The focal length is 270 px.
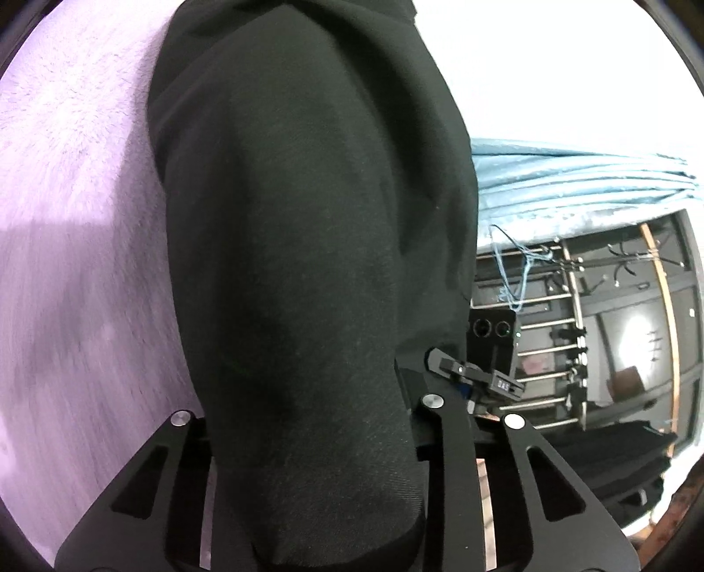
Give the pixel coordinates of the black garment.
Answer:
(308,246)

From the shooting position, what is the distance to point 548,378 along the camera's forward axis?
1.04 meters

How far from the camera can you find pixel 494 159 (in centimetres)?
115.9

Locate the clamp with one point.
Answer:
[503, 385]

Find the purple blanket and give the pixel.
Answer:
(78, 246)

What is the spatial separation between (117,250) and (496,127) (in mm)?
1541

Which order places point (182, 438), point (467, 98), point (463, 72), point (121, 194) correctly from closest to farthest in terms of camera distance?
1. point (182, 438)
2. point (121, 194)
3. point (463, 72)
4. point (467, 98)

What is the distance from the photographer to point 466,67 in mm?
783

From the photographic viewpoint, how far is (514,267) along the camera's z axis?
117.5cm

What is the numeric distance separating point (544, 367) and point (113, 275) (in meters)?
1.53

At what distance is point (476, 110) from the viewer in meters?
1.00

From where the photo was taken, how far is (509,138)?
1119 millimetres

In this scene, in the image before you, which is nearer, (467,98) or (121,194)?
(121,194)

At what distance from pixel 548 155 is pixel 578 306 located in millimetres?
799

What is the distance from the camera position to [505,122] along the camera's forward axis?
3.366ft

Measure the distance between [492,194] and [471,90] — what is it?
50.9 centimetres

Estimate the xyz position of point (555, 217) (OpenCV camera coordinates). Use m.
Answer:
(0.951, -0.321, 0.943)

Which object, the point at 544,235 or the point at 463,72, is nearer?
the point at 463,72

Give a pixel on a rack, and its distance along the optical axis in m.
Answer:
(563, 334), 1.034 m

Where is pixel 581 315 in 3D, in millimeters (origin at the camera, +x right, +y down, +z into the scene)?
(1151, 138, 968)

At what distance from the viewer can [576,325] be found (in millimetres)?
975
